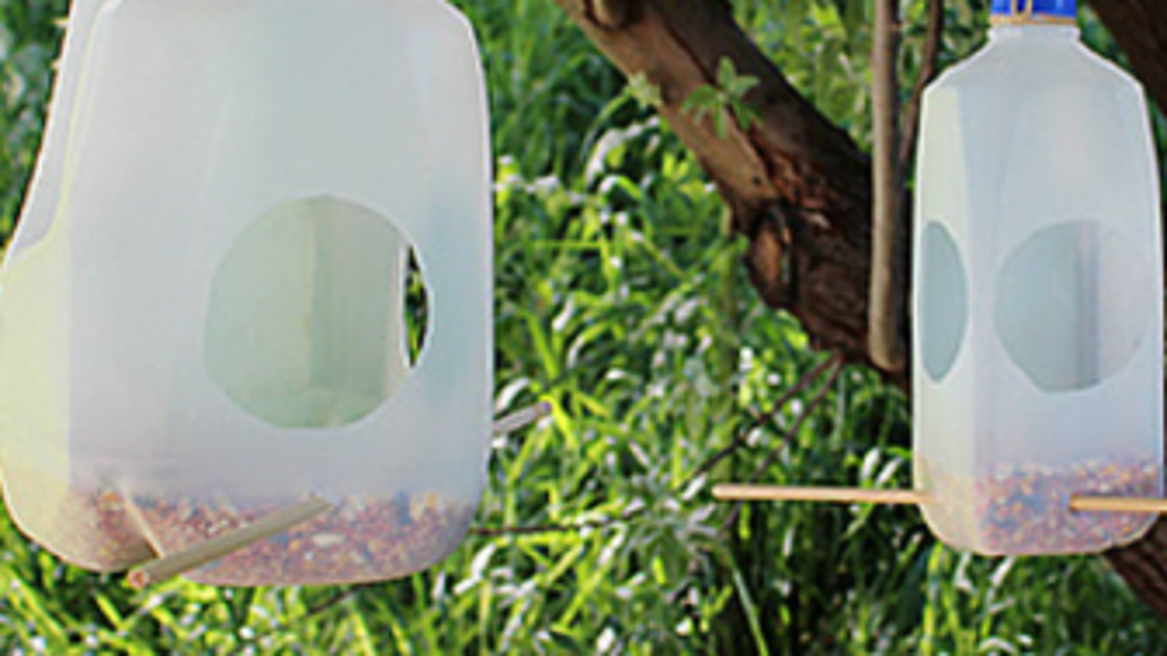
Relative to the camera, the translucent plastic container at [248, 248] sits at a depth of 1.09m.
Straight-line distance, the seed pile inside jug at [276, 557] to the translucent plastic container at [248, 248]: 0.11m.
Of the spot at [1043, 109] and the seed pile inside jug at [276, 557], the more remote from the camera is the spot at [1043, 109].
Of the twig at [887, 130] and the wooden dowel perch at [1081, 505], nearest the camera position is the wooden dowel perch.
